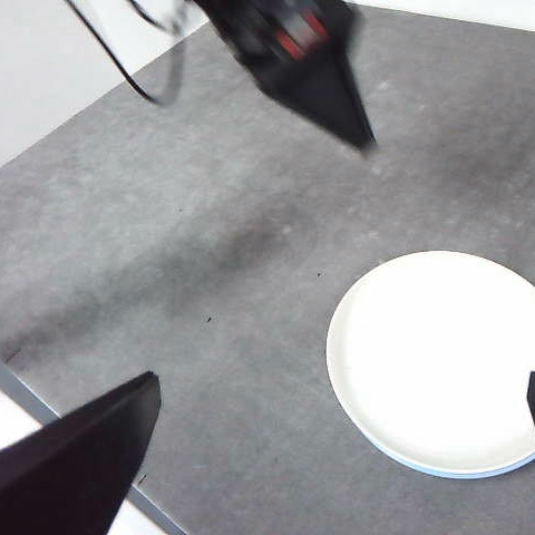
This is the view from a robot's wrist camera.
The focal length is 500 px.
If you covered the left half of this photo with your hand, would most of the narrow blue crescent @ 482,474 still be visible? Answer: yes
Between the narrow blue crescent @ 482,474 and the image centre, which has the larger pixel x-coordinate, the centre or the object? Answer: the object
If the robot shifts sideways to the camera's left, does it go away from or toward the white plate @ 451,357? Answer: away from
